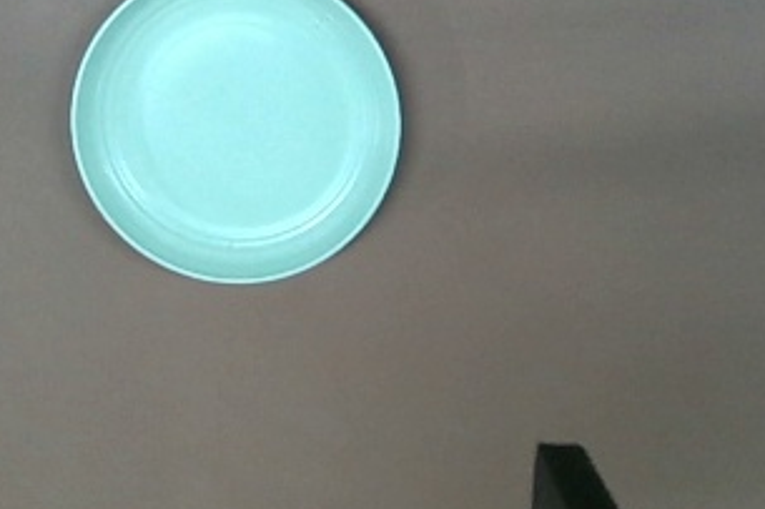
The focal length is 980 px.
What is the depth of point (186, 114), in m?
0.607
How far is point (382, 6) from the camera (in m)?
0.595
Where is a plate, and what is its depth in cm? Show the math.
Pixel: (234, 109)
Opposite edges: (71, 122), (400, 122)
Size in the image = 400 - 71 = 329 px
Physical size ≈ 19.9 cm
Depth = focal length * physical size / size in the image = 980 * 19.9 / 329 = 59.3 cm
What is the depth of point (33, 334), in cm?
64.4
